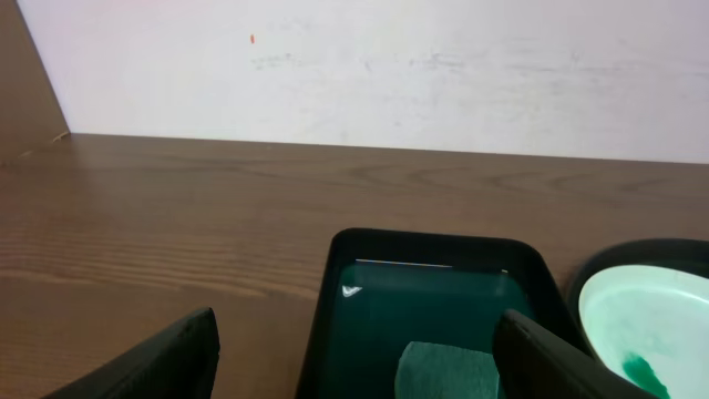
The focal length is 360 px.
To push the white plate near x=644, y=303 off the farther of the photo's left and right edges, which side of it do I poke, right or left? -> right
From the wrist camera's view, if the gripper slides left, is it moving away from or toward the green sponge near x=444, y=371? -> away from
